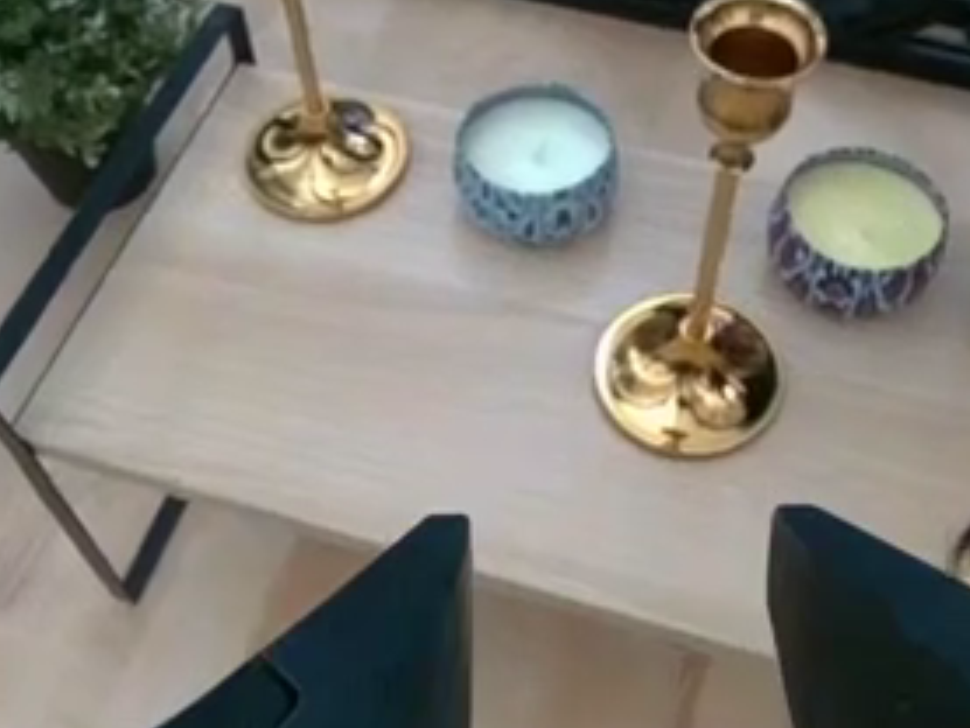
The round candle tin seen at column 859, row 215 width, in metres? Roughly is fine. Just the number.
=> 0.06
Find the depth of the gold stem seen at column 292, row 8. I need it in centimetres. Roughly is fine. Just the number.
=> 40
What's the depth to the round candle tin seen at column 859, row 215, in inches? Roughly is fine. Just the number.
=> 16
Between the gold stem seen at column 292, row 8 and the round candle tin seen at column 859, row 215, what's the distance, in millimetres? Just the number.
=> 216
